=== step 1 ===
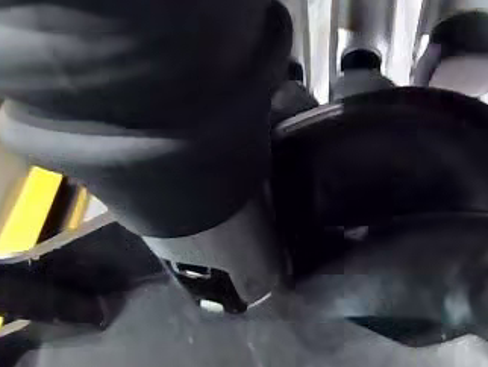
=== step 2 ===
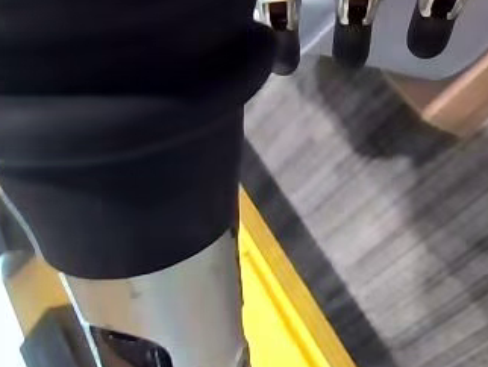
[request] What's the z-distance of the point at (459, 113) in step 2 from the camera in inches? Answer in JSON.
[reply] {"value_in": 17.9}
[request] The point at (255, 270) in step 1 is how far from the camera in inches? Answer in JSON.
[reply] {"value_in": 3.4}
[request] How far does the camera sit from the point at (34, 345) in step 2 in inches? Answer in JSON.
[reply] {"value_in": 25.4}
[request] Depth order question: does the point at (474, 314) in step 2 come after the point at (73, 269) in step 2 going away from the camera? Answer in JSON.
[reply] {"value": true}
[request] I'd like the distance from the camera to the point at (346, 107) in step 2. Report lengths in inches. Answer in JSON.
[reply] {"value_in": 26.2}
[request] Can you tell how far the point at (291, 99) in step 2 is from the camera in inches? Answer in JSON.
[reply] {"value_in": 28.4}
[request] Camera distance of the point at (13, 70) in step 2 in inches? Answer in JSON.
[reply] {"value_in": 1.8}
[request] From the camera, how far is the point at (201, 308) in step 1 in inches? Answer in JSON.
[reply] {"value_in": 4.6}
